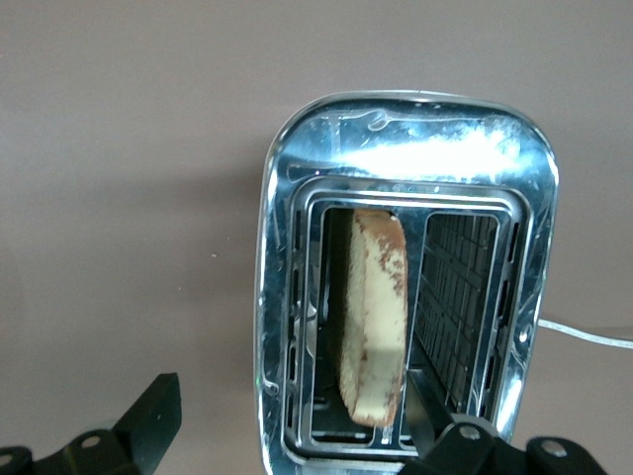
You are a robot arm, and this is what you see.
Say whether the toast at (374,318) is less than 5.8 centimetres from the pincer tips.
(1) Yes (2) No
1
